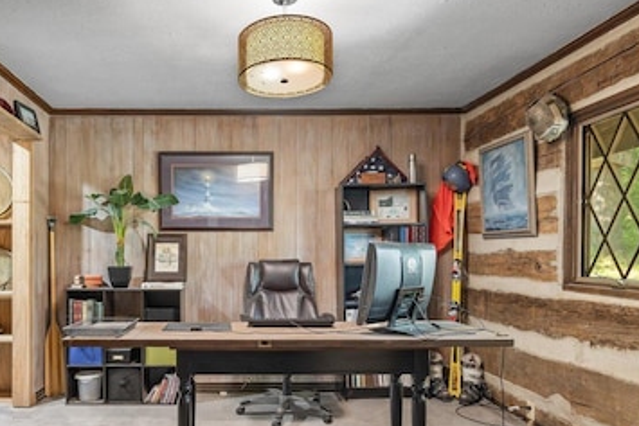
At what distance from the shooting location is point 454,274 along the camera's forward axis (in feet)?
14.9

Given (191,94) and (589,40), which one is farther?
(191,94)

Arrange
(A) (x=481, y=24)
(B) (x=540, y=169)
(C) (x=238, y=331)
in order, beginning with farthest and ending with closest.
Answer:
(B) (x=540, y=169) > (A) (x=481, y=24) > (C) (x=238, y=331)

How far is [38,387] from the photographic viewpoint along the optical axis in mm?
3619

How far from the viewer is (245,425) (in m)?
3.32

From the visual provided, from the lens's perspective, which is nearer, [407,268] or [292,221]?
[407,268]

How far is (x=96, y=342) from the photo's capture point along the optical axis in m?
2.09

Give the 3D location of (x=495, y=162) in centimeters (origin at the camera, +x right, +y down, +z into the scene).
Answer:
(128, -35, 427)

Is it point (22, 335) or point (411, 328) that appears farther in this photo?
point (22, 335)

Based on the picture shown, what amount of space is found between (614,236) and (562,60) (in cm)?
115

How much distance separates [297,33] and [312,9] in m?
0.50

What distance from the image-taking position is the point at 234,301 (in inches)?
173

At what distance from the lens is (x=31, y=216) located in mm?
3631

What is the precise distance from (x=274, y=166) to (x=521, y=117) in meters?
1.86

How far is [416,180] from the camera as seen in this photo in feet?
15.4

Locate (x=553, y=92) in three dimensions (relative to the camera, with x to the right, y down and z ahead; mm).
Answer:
(1424, -731, 3694)

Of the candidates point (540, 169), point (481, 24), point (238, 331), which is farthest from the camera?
point (540, 169)

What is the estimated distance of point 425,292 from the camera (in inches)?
105

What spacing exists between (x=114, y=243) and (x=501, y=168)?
314cm

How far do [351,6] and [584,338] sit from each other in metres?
2.28

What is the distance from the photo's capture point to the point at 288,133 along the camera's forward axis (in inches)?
180

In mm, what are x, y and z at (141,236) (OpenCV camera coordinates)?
(-1554, 201, 4255)

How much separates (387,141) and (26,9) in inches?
120
